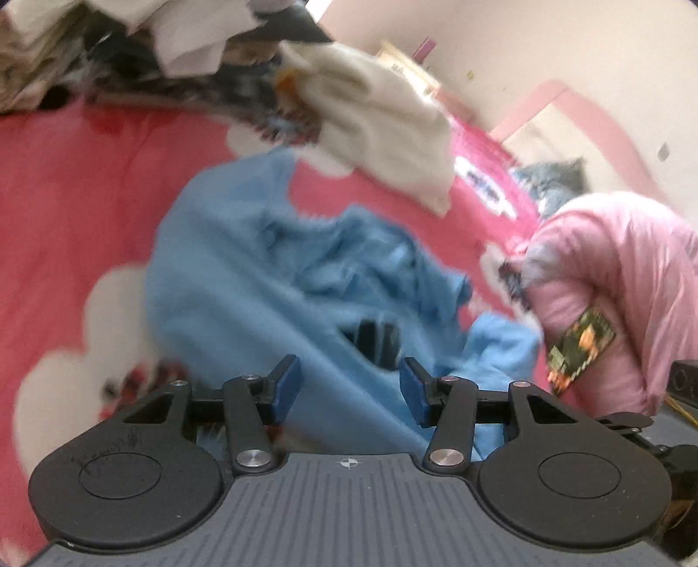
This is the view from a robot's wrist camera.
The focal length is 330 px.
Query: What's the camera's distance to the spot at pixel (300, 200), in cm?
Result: 33.0 cm
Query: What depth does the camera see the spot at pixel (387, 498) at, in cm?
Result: 5.1 cm
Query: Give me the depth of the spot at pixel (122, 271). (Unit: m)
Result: 0.182 m
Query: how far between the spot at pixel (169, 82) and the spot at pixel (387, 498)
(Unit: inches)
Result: 15.8 in
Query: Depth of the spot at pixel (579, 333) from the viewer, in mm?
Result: 429 mm
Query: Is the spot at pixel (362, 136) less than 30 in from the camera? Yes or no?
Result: yes
